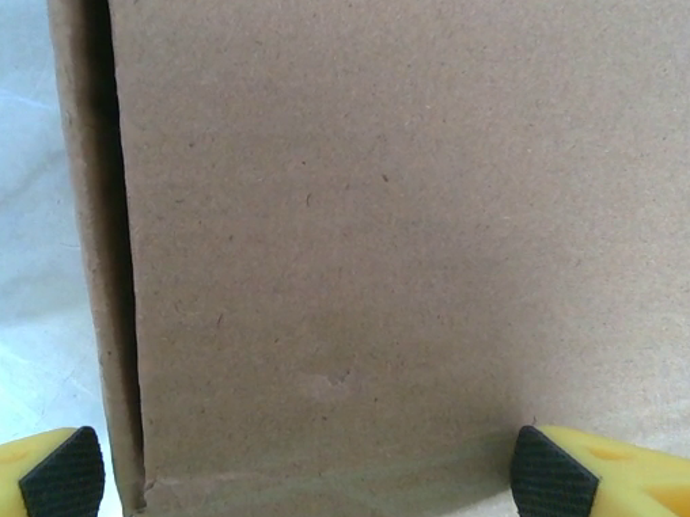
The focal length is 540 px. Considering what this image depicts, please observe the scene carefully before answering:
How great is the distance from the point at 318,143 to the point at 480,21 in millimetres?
31

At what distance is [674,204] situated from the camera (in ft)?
0.338

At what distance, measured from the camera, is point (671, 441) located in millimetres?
117

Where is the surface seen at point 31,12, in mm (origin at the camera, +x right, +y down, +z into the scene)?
(-66, -52, 107)

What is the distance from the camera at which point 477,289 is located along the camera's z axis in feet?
0.304

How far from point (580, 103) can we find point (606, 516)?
0.062m

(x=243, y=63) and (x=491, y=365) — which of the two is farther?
(x=491, y=365)

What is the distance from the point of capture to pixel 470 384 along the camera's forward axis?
9.6 centimetres

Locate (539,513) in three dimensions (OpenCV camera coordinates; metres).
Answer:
(0.031, 0.041, 0.087)

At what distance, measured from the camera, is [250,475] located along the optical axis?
85 millimetres

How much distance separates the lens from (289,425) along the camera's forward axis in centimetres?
8.6

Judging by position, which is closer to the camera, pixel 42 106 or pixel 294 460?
pixel 294 460

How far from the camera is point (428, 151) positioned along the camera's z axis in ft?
0.278

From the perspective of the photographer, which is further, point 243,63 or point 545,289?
point 545,289

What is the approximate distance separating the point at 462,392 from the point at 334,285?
3.1cm

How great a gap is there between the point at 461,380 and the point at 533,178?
37 mm

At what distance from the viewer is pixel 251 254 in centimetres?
7.9

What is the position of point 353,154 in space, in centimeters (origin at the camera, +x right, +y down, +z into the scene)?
(0.1, -1.6, 8.1)

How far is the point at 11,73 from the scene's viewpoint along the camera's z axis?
0.350 feet

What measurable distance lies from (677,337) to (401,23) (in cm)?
8.3

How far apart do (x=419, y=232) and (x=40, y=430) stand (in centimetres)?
9.9
